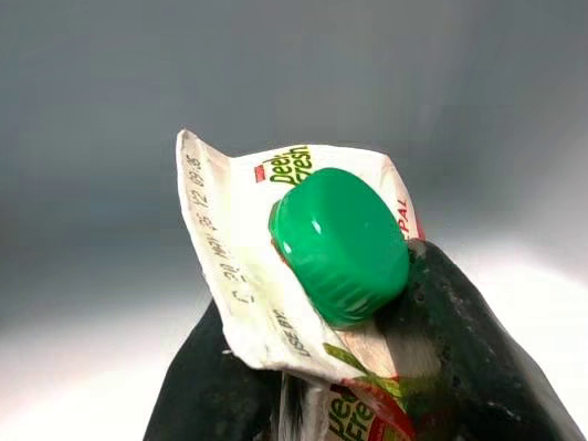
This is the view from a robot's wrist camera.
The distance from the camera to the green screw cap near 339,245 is 0.077 m.
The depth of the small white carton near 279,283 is 0.077 m.
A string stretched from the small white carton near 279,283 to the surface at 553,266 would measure 0.161 m.
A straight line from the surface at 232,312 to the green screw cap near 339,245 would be 0.023 m long.
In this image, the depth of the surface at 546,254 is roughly 0.195 m.
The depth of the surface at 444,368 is 0.065 m.
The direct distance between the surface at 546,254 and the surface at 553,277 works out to 0.014 m.
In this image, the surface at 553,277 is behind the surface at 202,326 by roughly 0.118 m.
